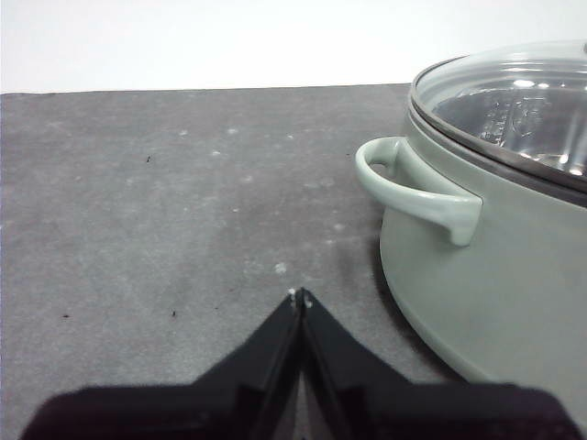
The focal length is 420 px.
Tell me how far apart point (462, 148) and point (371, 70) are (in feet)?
1.93

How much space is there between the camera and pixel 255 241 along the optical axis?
1.156ft

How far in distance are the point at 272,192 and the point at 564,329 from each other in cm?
29.5

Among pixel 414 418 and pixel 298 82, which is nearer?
pixel 414 418

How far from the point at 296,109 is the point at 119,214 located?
13.15 inches

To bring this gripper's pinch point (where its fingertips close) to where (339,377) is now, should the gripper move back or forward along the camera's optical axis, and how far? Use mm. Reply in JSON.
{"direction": "back", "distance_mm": 52}

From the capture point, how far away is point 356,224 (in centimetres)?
37.4

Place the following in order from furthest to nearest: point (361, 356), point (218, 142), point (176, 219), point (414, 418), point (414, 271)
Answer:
point (218, 142)
point (176, 219)
point (414, 271)
point (361, 356)
point (414, 418)

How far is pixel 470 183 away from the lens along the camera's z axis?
179mm

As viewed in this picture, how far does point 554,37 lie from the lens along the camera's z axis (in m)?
0.72

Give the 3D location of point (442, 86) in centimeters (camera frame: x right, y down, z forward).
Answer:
(9.3, -8.8, 27.3)

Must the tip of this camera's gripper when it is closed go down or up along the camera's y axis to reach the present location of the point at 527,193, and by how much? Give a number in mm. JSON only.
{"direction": "up", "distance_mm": 37}

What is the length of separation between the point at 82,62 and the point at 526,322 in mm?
730

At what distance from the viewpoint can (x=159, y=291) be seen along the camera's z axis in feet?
0.99

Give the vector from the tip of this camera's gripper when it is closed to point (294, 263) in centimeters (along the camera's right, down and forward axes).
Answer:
(-0.4, 0.7, 19.5)

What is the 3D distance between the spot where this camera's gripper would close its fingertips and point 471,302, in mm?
104

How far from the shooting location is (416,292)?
23.2 centimetres

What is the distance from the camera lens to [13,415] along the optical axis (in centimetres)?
22.2

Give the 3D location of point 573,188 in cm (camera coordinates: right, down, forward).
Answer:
(9.8, -1.2, 15.0)

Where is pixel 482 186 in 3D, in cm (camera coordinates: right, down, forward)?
(7.6, -1.4, 17.4)

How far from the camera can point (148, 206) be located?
1.307ft

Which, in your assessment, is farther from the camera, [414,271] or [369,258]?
[369,258]

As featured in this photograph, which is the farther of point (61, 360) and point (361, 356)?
point (61, 360)

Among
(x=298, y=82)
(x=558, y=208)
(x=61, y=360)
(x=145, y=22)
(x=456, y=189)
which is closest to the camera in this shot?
(x=558, y=208)

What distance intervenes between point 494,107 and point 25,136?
551mm

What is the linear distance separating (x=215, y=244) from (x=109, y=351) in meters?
0.12

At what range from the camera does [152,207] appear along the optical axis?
39.7 cm
